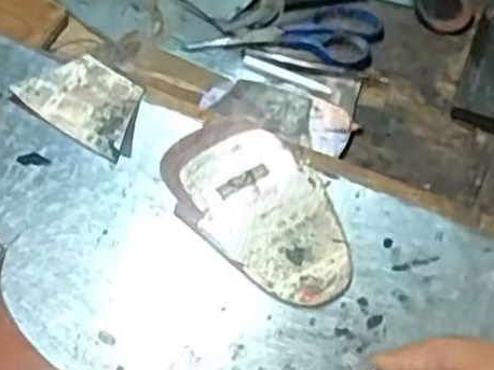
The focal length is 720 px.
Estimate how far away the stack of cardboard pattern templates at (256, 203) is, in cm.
55.2
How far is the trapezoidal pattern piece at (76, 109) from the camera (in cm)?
62.0
